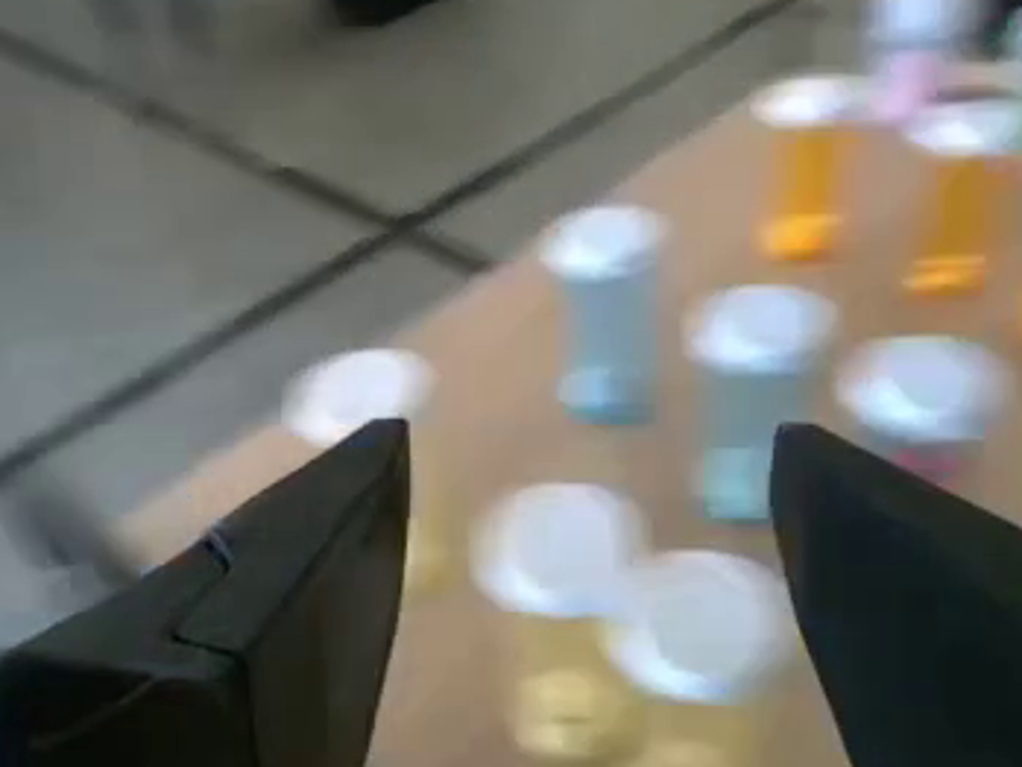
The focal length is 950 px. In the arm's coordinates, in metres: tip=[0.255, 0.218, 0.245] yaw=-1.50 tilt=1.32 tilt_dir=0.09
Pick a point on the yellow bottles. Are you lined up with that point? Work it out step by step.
Yellow bottles: at (560, 619)
Where the gripper would land if lowered vertically: below the picture
Gap right in the picture ≈ -0.010 m
Gap up in the picture ≈ 0.034 m
Picture right, in the arm's axes = (cos(yaw), sin(yaw)) = (cos(-1.50), sin(-1.50)) = (0.071, -0.997)
Picture up, in the arm's axes = (-sin(yaw), cos(yaw)) = (0.997, 0.071)
Move = gap right × picture right + gap up × picture up = -0.010 × (0.071, -0.997) + 0.034 × (0.997, 0.071) = (0.033, 0.012) m
Goal = tip + move = (0.255, 0.218) + (0.033, 0.012) = (0.288, 0.230) m
Length of the move = √(0.033² + 0.012²) = 0.035 m
Lined up (within 0.02 m)? 0.035 ≥ 0.02, so no
